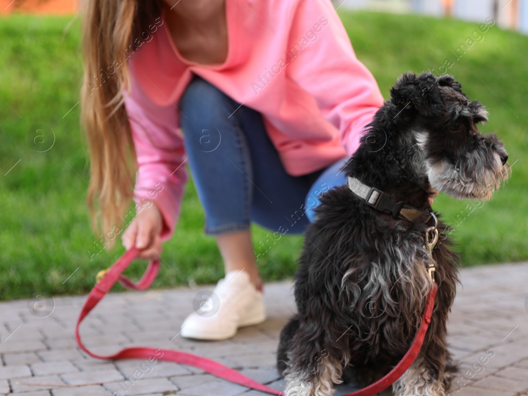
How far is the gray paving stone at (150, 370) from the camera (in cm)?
299.0
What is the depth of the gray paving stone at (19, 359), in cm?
310.9
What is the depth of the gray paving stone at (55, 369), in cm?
299.2
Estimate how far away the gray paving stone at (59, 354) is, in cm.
318.9
